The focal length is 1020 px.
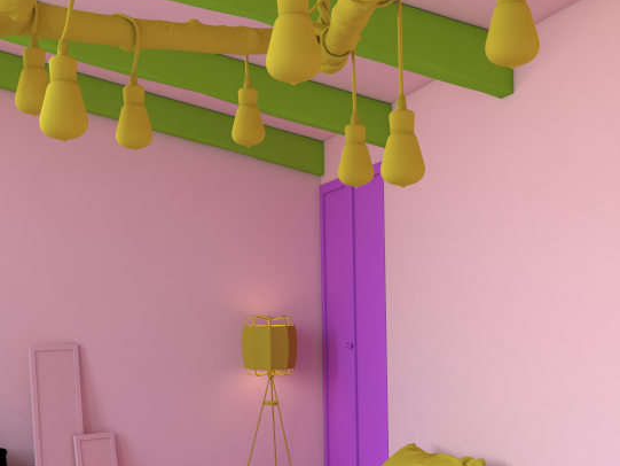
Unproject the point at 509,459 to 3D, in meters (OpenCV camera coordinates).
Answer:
(1.01, 1.15, 5.21)

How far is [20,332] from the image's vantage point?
806 centimetres

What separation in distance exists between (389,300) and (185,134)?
7.92ft

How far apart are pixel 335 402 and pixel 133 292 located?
74.7 inches

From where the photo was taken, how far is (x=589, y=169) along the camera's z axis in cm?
448

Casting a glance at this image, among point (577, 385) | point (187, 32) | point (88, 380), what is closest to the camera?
point (187, 32)

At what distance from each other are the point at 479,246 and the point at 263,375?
3.43 metres

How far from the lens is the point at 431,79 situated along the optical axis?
6216 mm

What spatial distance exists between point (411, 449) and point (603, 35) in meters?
2.66

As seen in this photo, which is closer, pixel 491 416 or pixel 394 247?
pixel 491 416

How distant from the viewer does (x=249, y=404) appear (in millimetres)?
8496

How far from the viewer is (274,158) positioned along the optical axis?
28.0 ft

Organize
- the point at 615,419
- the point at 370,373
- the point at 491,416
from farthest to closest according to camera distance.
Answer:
the point at 370,373
the point at 491,416
the point at 615,419

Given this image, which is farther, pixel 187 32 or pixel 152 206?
pixel 152 206

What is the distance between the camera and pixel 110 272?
8.27 m

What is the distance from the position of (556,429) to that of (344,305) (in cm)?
349

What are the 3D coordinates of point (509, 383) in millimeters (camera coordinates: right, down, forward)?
(1004, 764, 5221)

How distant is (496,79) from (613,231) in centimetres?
119

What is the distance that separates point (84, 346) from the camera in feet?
26.8

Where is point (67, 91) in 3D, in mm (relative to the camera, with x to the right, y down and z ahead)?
(-501, -292, 2075)

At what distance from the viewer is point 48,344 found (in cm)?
811

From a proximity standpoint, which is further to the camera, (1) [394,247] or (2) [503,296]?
(1) [394,247]

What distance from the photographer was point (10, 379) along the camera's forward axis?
8.01m
